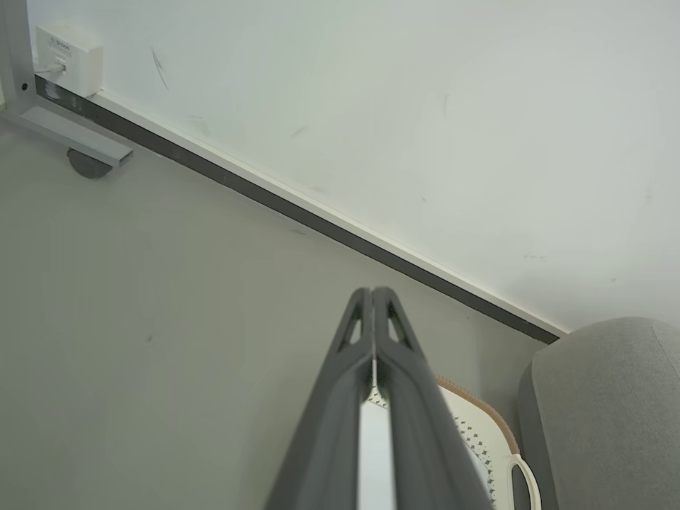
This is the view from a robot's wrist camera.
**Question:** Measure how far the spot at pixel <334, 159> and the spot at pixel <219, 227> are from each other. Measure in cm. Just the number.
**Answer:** 26.7

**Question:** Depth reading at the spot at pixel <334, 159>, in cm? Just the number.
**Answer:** 70.2

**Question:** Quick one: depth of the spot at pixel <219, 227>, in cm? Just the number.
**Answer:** 70.7

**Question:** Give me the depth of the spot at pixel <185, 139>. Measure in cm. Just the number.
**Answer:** 72.9

